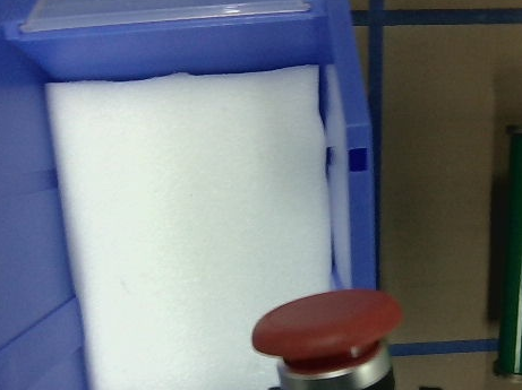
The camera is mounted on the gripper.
Need to know how long the red round-topped button is before moving on.
(A) 6.3 inches
(B) 1.8 inches
(C) 12.0 inches
(D) 3.3 inches
-> (B)
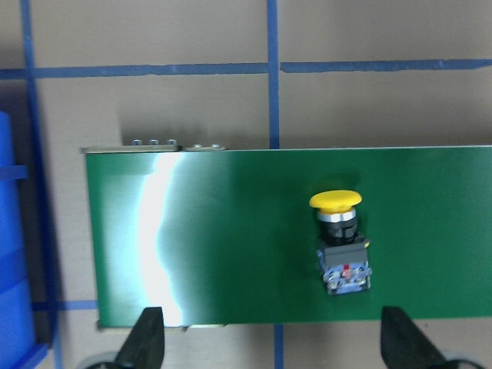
Need to know how long the yellow cap is before moving on.
(A) 3.9 inches
(B) 1.6 inches
(C) 2.5 inches
-> (B)
